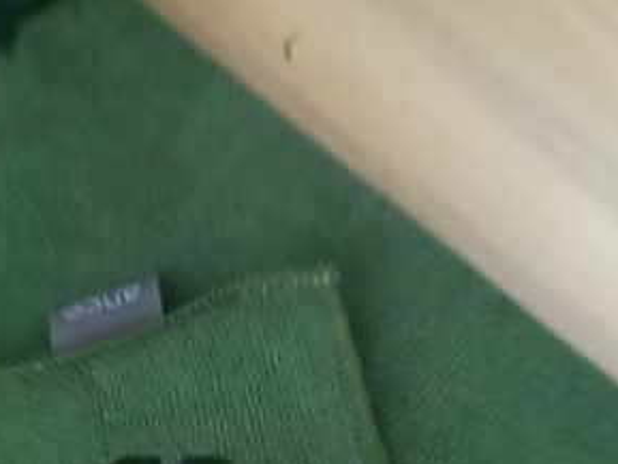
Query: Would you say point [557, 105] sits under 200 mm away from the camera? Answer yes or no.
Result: no
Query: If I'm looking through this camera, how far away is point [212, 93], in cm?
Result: approx. 26.2 cm
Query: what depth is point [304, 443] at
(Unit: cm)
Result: approx. 22.1 cm
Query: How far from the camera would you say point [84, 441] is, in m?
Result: approx. 0.224 m
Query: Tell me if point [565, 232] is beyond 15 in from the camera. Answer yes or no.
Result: no
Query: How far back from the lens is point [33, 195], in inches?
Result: approx. 9.9 in
